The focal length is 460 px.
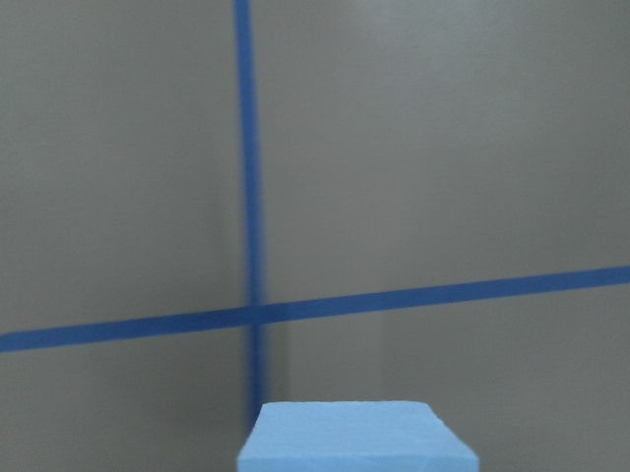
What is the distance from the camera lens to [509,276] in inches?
10.12

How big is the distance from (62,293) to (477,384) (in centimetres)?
22.9

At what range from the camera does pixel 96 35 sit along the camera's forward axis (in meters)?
0.27

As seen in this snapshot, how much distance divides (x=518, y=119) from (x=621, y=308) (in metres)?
0.12

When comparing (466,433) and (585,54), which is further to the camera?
(585,54)

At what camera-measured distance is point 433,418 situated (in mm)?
138

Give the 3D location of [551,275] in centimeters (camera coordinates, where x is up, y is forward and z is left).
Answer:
(-2.2, 25.9, -13.4)

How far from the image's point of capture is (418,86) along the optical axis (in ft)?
0.89

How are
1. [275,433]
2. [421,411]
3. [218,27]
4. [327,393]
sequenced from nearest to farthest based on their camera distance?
[275,433] < [421,411] < [327,393] < [218,27]

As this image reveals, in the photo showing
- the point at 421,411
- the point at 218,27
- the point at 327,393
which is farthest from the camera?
the point at 218,27

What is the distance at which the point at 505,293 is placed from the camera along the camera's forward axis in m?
0.26

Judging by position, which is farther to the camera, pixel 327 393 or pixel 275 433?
pixel 327 393

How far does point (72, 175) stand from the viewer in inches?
9.94

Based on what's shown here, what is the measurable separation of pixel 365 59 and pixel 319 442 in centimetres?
22.3

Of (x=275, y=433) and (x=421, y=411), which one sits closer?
(x=275, y=433)

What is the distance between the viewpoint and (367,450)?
0.366 feet

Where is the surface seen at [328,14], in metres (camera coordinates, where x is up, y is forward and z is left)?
(0.133, 0.271, -0.008)

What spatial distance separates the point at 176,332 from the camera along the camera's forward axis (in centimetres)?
24.3

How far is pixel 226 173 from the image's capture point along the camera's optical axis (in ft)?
0.84

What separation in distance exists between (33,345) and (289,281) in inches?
5.42

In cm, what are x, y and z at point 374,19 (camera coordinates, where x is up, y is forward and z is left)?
(13.1, 27.3, -3.6)

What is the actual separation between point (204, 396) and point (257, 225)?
95 millimetres

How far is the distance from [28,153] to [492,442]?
299 mm
